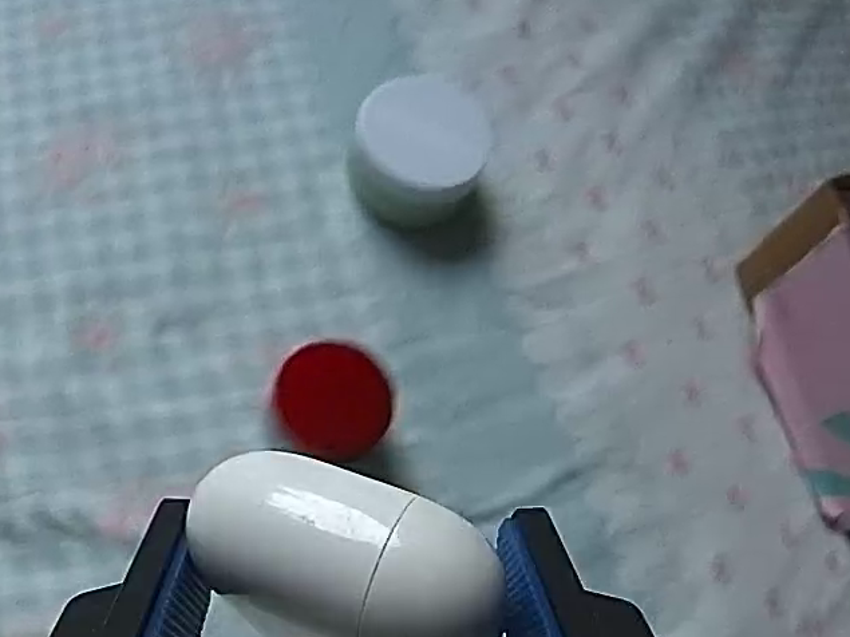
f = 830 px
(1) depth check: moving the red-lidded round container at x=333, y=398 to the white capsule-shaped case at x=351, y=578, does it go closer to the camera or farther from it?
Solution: closer
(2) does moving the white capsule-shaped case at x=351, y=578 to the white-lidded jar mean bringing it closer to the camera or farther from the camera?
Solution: farther
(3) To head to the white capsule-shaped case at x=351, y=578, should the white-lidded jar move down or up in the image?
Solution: down
